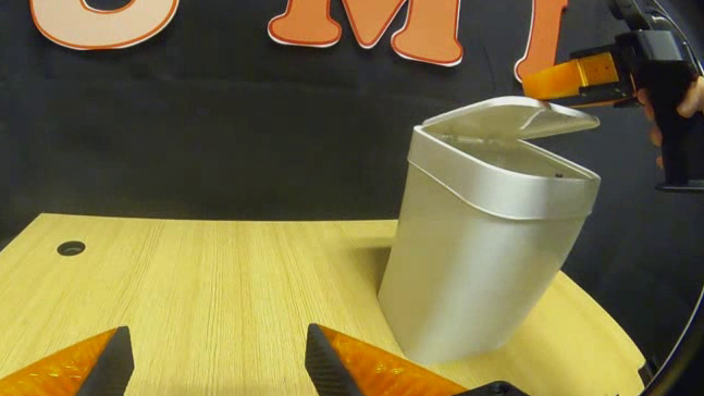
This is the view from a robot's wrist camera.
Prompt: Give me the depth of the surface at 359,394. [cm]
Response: 9.5

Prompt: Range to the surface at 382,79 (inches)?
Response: 22.8

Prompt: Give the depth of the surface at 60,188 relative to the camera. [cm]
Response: 44.6

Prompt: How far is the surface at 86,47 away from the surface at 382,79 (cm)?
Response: 48.5

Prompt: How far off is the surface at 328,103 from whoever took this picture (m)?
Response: 0.566

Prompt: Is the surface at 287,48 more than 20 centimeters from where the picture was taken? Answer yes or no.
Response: yes

